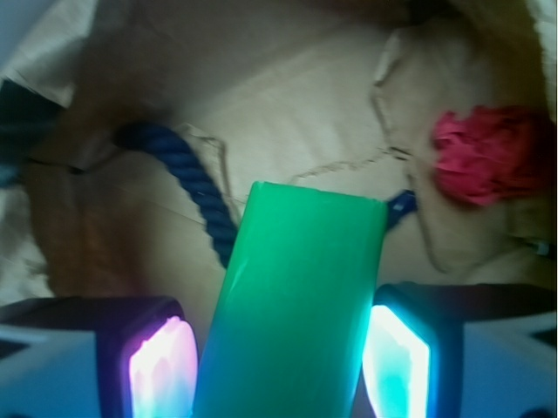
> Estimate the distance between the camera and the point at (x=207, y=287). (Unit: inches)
7.0 inches
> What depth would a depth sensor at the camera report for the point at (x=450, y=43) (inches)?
6.2 inches
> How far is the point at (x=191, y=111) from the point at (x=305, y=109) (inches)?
2.8 inches
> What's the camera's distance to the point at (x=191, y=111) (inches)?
7.1 inches
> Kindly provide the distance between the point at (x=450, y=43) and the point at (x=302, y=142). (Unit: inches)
4.2 inches
